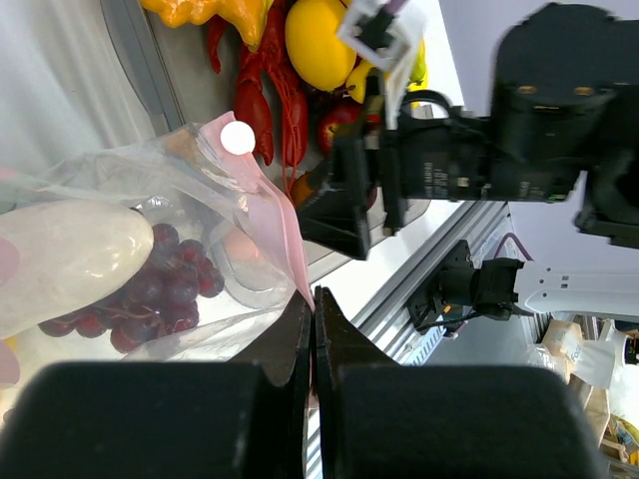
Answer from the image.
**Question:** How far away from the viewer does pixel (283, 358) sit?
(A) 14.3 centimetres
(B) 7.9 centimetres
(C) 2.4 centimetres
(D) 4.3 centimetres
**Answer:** (B) 7.9 centimetres

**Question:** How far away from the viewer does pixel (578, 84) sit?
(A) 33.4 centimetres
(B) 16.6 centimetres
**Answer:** (B) 16.6 centimetres

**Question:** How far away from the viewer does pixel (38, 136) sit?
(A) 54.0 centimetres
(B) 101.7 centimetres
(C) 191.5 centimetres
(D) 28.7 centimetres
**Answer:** (D) 28.7 centimetres

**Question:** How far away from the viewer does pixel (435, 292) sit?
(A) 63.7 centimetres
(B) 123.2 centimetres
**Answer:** (A) 63.7 centimetres

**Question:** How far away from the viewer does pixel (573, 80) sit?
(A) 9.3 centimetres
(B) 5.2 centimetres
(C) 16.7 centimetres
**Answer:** (C) 16.7 centimetres

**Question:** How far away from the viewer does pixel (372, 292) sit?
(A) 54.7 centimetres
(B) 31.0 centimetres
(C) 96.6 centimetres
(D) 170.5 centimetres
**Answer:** (A) 54.7 centimetres

